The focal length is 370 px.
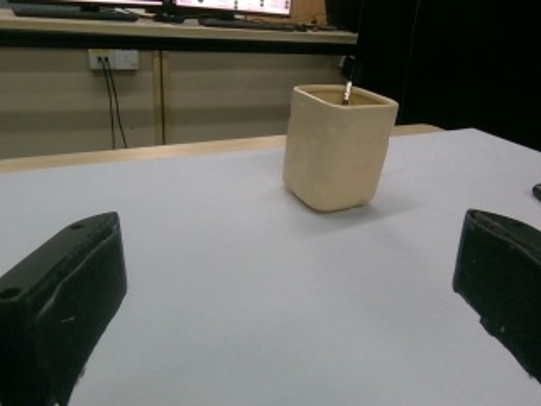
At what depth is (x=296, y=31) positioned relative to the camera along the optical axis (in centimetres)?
172.0

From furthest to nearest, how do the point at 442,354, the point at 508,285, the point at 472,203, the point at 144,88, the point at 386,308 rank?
the point at 144,88, the point at 472,203, the point at 386,308, the point at 442,354, the point at 508,285

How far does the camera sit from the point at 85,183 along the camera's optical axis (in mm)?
374

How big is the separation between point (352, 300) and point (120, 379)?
0.158 m

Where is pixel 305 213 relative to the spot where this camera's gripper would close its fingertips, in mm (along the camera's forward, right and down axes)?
(251, 29, 3)

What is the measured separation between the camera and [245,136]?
5.821 feet

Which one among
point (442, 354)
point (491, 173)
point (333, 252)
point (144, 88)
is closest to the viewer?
point (442, 354)

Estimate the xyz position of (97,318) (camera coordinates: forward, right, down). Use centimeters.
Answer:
(7.7, -3.7, 2.5)

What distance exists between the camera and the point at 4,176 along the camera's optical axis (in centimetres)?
37.0

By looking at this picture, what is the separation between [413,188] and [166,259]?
0.305 m

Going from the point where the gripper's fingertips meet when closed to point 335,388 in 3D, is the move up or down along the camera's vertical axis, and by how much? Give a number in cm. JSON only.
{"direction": "down", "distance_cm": 9.3}

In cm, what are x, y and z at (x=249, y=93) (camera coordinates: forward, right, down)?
(168.2, -9.9, -50.1)

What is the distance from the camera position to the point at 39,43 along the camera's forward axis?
910 mm

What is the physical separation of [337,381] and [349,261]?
115 mm

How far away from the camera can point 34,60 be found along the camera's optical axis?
3.898 feet

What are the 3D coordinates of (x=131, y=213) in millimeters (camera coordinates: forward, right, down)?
(332, -129, 10)

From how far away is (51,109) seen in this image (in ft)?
4.187

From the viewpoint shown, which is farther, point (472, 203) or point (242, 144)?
point (242, 144)

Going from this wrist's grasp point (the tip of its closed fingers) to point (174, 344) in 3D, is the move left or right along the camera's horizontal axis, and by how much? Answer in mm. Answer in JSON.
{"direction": "left", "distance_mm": 61}

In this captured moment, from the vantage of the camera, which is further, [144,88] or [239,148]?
[144,88]

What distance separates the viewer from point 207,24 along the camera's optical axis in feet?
5.065

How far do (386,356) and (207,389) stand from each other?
0.355ft

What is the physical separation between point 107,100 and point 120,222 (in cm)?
121.5

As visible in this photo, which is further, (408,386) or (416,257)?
(416,257)

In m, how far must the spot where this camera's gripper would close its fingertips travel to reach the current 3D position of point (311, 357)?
0.134

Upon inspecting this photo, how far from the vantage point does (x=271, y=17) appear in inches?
71.78

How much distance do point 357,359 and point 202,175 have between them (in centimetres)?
26.8
